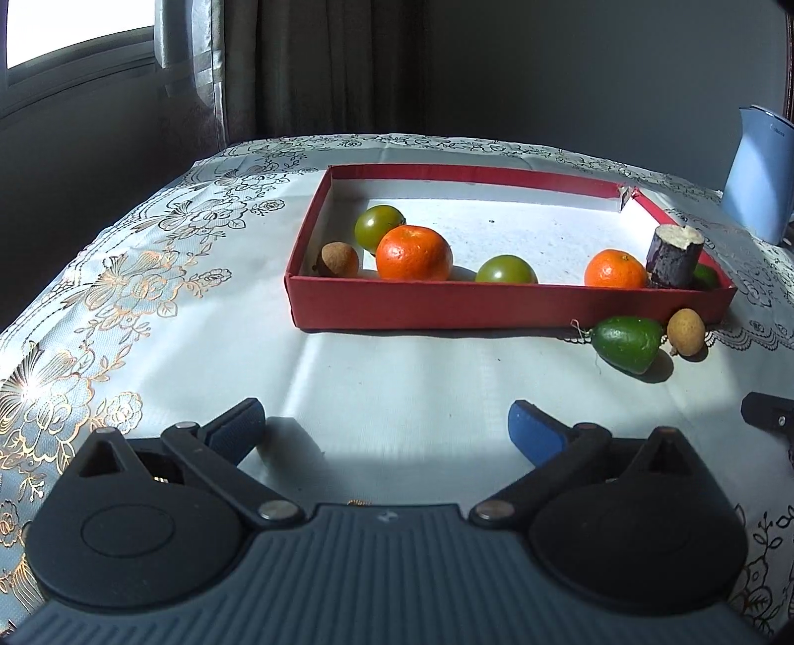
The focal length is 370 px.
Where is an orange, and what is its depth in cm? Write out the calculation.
Position in the image: (409, 251)
Endpoints: (376, 251), (451, 253)
Size in the image = sqrt((451 - 376)^2 + (253 - 251)^2) = 75 px
Physical size ≈ 4.2 cm
Depth = focal length * physical size / size in the image = 370 * 4.2 / 75 = 20.7 cm
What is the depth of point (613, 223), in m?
0.312
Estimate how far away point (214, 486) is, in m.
0.066
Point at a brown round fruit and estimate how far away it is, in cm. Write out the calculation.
Position in the image: (337, 260)
Endpoints: (317, 259), (359, 260)
Size in the image = sqrt((359 - 317)^2 + (260 - 259)^2) = 42 px
Physical size ≈ 2.4 cm
Depth = focal length * physical size / size in the image = 370 * 2.4 / 42 = 21.1 cm
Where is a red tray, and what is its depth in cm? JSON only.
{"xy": [323, 303], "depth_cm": 18.1}
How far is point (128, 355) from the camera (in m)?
0.173
